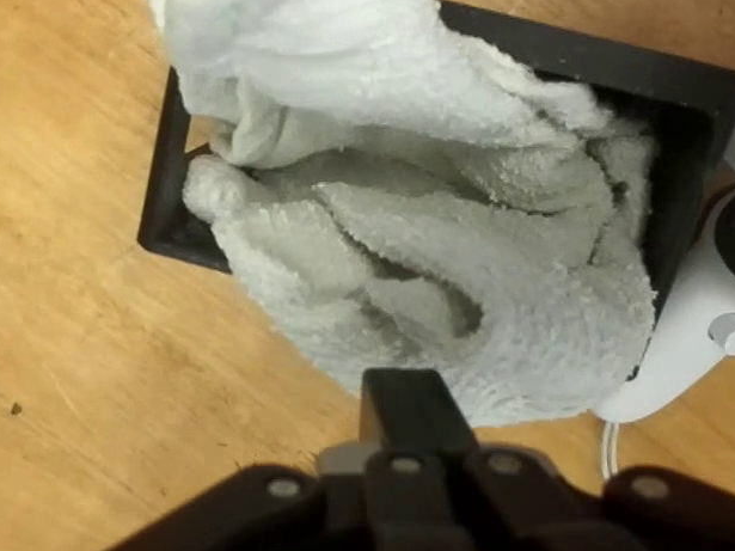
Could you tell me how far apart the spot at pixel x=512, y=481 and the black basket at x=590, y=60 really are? 122mm
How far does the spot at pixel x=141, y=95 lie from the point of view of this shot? 349mm
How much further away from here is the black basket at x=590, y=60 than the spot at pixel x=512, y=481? 87mm
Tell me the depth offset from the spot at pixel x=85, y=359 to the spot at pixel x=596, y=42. -164mm
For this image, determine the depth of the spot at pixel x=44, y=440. 387mm
